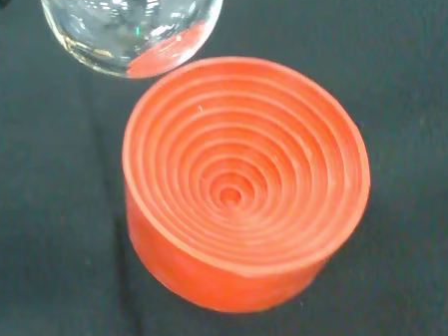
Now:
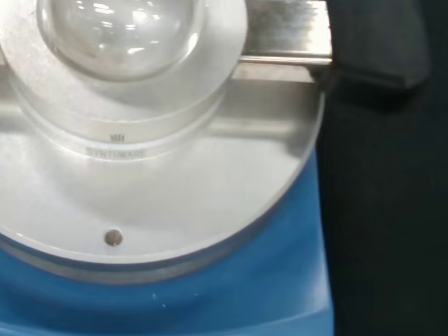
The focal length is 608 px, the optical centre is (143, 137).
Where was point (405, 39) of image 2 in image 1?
out of view
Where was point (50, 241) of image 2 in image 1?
out of view
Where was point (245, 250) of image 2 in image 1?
out of view
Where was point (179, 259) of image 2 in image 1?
out of view
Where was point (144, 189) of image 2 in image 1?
out of view
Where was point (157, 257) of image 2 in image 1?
out of view
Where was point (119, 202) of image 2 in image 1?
out of view
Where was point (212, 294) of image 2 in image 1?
out of view
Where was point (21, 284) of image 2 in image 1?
out of view
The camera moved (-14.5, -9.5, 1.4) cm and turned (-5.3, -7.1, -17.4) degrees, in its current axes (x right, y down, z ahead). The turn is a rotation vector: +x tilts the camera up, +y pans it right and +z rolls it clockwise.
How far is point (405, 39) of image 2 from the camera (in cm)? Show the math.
Same point in image 1: out of view, so can't triangulate
Estimated depth: about 19.1 cm
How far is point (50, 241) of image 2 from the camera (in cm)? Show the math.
Same point in image 1: out of view, so can't triangulate
Estimated depth: about 18.4 cm
